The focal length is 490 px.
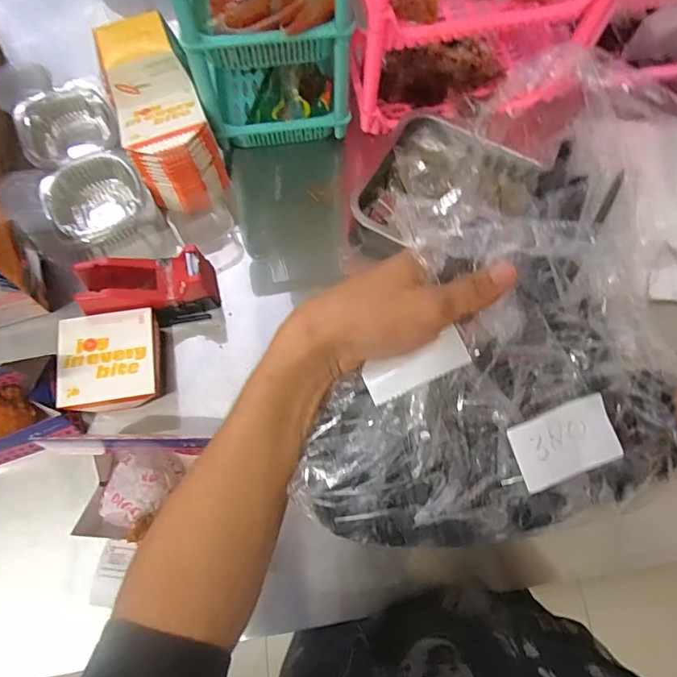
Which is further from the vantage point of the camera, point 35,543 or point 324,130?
point 324,130

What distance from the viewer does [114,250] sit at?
0.70m

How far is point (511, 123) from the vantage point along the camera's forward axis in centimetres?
77.2

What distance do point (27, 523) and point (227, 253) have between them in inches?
16.37

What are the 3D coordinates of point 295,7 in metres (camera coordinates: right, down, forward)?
(-0.046, -0.355, 0.533)

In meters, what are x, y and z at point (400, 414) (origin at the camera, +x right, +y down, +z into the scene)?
(0.036, 0.044, 0.285)

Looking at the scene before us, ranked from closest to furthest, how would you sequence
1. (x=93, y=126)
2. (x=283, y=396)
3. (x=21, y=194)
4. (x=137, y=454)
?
(x=283, y=396)
(x=137, y=454)
(x=21, y=194)
(x=93, y=126)

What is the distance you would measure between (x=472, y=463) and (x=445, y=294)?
0.334 ft

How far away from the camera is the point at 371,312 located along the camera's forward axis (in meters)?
0.27

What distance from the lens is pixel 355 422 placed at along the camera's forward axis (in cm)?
29.0

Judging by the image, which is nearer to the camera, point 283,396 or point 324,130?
point 283,396

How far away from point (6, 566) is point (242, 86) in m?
0.72

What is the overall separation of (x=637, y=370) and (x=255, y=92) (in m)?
0.69

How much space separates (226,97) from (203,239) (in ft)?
0.77

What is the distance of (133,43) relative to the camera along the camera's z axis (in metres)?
0.65

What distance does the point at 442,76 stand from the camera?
71.0 cm

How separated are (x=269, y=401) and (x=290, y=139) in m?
0.55

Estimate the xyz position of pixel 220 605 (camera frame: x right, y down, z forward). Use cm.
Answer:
(-6.3, 14.3, 26.3)

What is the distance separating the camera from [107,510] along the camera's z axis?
0.52 metres

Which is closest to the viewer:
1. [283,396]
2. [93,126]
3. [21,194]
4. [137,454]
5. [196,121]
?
[283,396]

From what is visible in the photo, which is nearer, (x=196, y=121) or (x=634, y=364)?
(x=634, y=364)

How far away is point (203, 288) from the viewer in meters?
0.60

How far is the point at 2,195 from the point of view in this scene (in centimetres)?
66.1
